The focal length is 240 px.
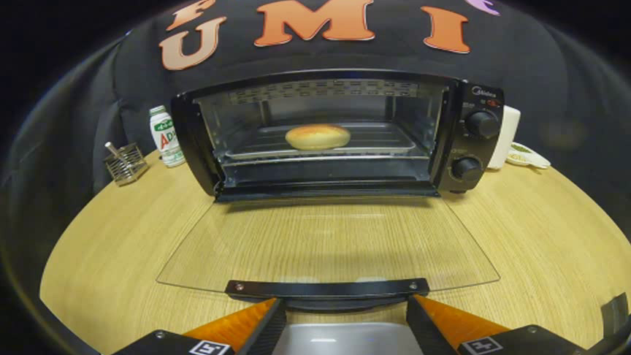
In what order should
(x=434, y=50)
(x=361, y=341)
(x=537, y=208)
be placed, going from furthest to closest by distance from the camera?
1. (x=434, y=50)
2. (x=537, y=208)
3. (x=361, y=341)

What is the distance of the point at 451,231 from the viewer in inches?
8.84

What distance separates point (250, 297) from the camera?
14.9 centimetres

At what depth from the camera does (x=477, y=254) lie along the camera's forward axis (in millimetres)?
189

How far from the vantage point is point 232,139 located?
314mm

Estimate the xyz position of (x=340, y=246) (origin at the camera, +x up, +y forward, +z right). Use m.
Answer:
(-0.075, 0.218, 0.023)

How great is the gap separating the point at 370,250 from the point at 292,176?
13.9 cm

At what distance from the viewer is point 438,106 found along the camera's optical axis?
0.718 feet

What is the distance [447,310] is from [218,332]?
123mm

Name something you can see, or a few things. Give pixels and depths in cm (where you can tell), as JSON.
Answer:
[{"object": "white bottle", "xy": [166, 136], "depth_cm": 48.8}, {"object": "toaster oven door", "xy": [328, 243], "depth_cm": 22.3}, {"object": "wire rack", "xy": [382, 139]}, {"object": "black toaster oven", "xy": [339, 133], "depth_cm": 27.3}, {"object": "small wire holder", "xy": [125, 163]}, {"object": "wooden table", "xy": [113, 254]}]

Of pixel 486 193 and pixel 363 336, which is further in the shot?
pixel 486 193

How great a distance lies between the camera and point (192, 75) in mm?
734

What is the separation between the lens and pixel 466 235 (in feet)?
0.710

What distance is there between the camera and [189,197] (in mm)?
347

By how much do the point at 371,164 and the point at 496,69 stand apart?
73.9cm

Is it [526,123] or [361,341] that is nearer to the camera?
[361,341]

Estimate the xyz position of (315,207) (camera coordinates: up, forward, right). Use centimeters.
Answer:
(-4.1, 28.0, 0.0)

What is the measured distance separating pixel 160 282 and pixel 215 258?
0.229 feet
